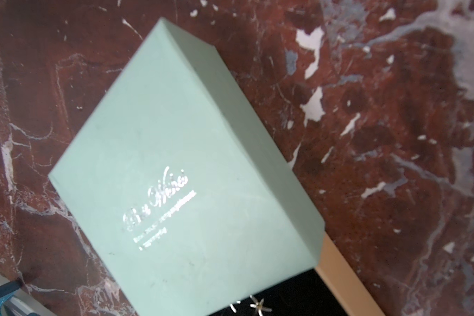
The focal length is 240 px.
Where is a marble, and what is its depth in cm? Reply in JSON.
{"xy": [422, 93], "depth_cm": 8.8}
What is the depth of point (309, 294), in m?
0.099
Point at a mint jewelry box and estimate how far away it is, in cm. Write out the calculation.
Location: (171, 177)
Endpoints: (113, 84), (247, 296)
Size in the image = sqrt((247 - 113)^2 + (296 - 84)^2) = 251 px
True size ≈ 8.9 cm
Distance from the camera = focal length * true size / size in the image = 240 * 8.9 / 251 = 8.5 cm
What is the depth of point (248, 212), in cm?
8.2
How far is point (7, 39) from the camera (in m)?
0.149
